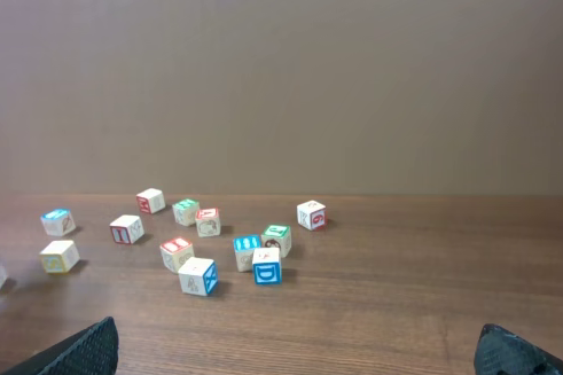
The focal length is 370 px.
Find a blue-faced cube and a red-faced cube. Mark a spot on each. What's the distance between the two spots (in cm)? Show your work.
Blue-faced cube: at (266, 257), depth ≈ 41.1 cm
Red-faced cube: at (177, 250), depth ≈ 43.7 cm
Offset across the image ≈ 10.7 cm
Depth offset = 43.7 − 41.1 = 2.6 cm
Straight-line distance = √(offset across the image² + depth offset²) = √(10.7² + 2.6²) = 11.0 cm
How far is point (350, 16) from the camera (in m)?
0.517
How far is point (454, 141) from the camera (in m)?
0.571
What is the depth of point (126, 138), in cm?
65.3
